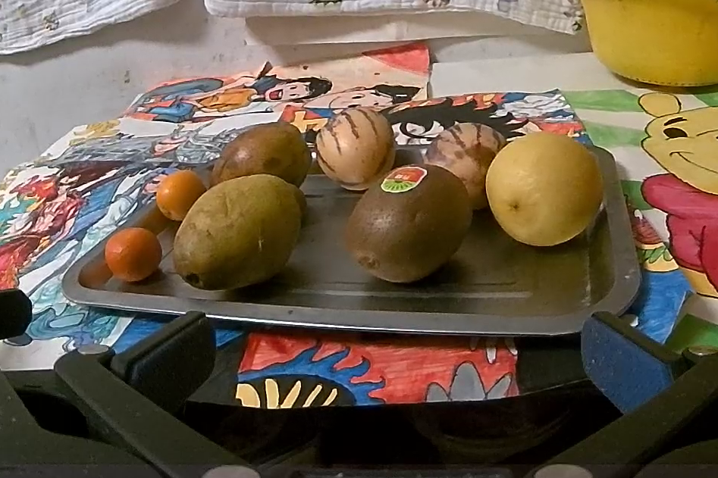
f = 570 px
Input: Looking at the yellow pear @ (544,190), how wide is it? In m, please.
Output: 0.056 m
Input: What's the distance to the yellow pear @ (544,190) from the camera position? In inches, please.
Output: 9.9 in
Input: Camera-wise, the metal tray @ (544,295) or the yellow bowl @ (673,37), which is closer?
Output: the metal tray
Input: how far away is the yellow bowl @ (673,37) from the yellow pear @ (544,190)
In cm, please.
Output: 28.7 cm
